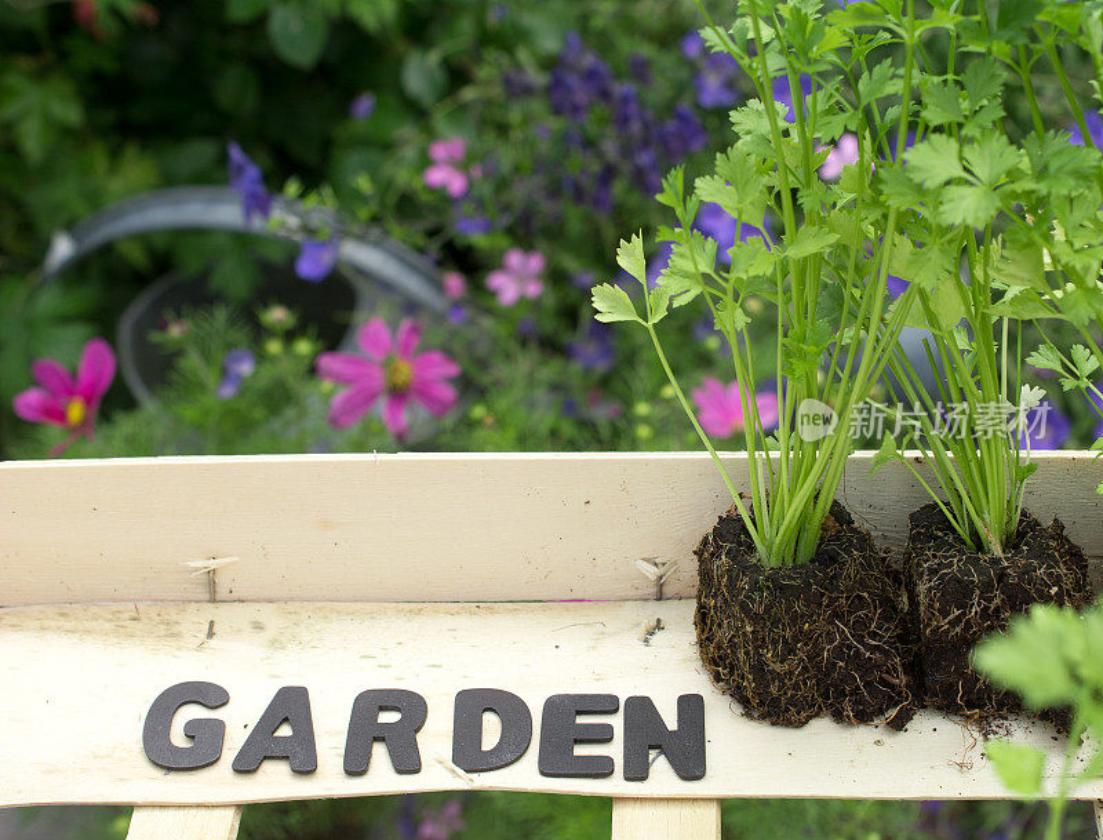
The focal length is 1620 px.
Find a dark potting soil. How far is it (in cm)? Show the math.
Location: (807, 626)
Endpoints: (699, 566), (914, 684)
Size in pixels = √((914 − 699)² + (684 − 566)²) = 245 px
Physical size ≈ 7.4 cm
Distance = focal length × physical size / size in pixels = 1620 × 7.4 / 245 = 48.9 cm
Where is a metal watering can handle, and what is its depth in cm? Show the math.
Location: (232, 220)
Endpoints: (55, 233), (433, 266)
Size in pixels = √((433 − 55)² + (266 − 233)²) = 379 px
Physical size ≈ 17.4 cm
Distance = focal length × physical size / size in pixels = 1620 × 17.4 / 379 = 74.4 cm
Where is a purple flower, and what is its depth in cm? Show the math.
Location: (389, 377)
Endpoints: (319, 375), (458, 374)
Size in pixels = √((458 − 319)² + (375 − 374)²) = 139 px
Physical size ≈ 5.6 cm
Distance = focal length × physical size / size in pixels = 1620 × 5.6 / 139 = 65.3 cm
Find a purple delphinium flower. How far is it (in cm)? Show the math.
Location: (248, 184)
Endpoints: (232, 142), (262, 218)
Size in pixels = √((262 − 232)² + (218 − 142)²) = 82 px
Physical size ≈ 3.4 cm
Distance = focal length × physical size / size in pixels = 1620 × 3.4 / 82 = 67.2 cm
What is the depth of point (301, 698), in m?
0.501
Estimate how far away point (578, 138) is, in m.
0.706
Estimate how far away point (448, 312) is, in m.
0.736
